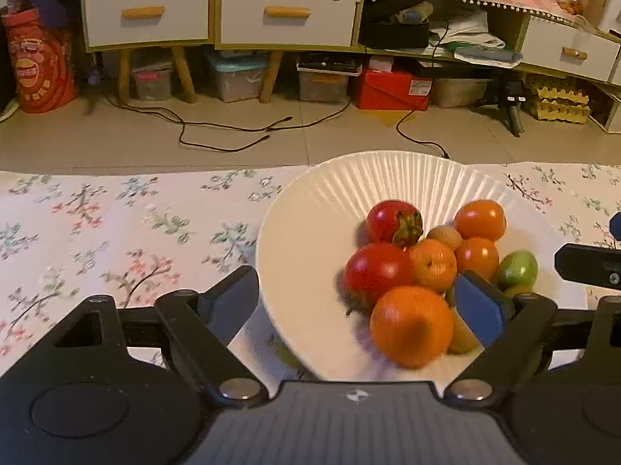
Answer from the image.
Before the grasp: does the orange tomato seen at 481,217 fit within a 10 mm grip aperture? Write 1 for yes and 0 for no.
0

